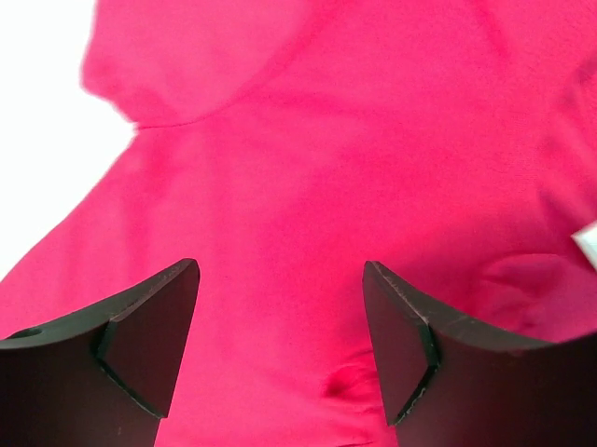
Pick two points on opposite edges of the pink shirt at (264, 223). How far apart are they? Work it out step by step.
Physical size ≈ 35.5 cm
Opposite edges: (60, 223), (588, 223)
Size in the image = 588 - 60 = 528 px
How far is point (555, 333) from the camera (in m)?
0.19
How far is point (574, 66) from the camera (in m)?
0.16
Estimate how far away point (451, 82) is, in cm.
18.2
